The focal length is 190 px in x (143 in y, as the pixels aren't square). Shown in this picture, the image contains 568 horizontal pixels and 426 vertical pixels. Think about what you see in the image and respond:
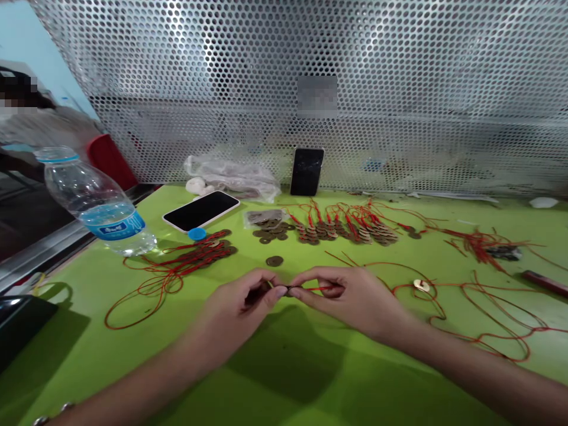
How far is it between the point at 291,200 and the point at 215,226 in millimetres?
225

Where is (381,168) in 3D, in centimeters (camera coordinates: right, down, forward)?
(27.5, -16.9, 54.0)

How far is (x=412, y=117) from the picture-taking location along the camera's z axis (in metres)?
0.420

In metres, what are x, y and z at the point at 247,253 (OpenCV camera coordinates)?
(-0.066, 0.097, 0.334)

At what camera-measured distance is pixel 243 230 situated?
15.08 inches

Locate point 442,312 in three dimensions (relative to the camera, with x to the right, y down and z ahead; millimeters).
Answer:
(216, 181, 267)

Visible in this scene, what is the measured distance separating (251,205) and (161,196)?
24.3 cm

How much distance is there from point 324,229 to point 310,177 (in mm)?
199

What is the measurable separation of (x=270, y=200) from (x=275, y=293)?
326 mm

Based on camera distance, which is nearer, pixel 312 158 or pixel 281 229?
pixel 281 229

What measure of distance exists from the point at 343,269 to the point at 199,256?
0.240m

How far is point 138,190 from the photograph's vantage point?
0.543 meters

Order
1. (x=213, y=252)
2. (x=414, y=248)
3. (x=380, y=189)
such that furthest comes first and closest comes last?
1. (x=380, y=189)
2. (x=414, y=248)
3. (x=213, y=252)

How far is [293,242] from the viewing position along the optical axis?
36.4cm

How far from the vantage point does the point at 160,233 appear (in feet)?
1.175

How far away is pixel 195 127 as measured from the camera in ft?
1.454

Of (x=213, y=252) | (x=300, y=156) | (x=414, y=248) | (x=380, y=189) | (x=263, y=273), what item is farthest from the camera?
(x=380, y=189)

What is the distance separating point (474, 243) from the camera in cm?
40.8

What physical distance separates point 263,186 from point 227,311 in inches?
15.18

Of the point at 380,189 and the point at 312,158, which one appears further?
the point at 380,189

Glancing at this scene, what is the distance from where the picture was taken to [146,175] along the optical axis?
541 millimetres

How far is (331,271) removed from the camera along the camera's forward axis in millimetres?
198

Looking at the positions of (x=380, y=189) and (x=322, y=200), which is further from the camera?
(x=380, y=189)
